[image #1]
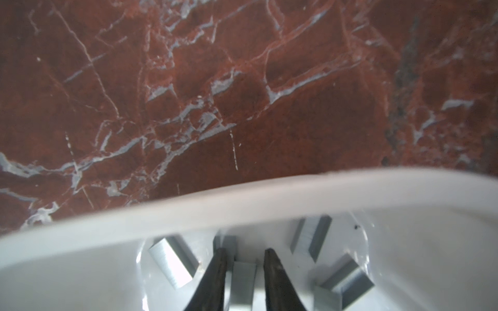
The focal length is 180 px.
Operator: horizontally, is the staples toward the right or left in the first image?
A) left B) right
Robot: A
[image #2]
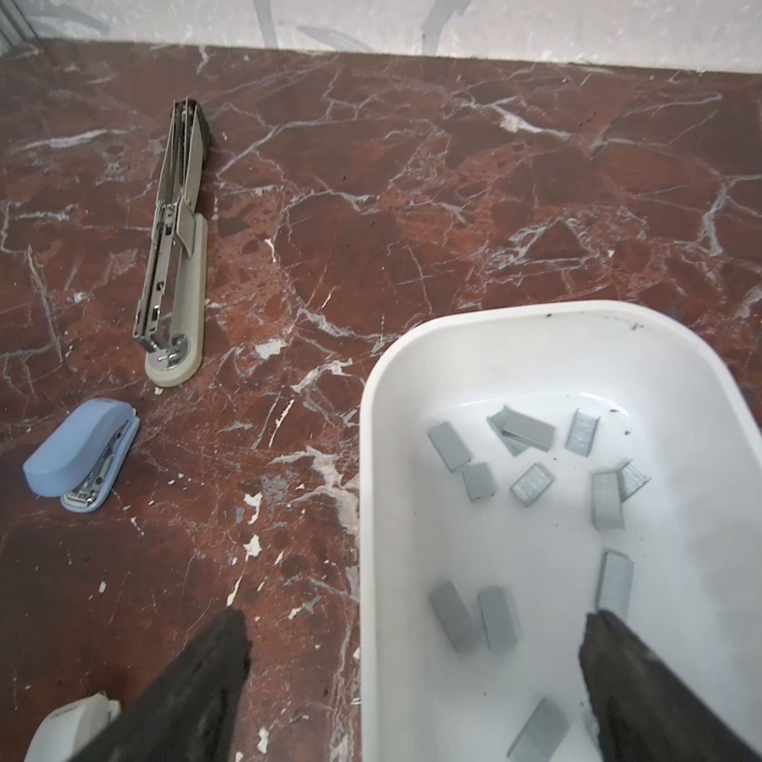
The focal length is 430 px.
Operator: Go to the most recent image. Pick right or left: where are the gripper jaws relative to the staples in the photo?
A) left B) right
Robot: A
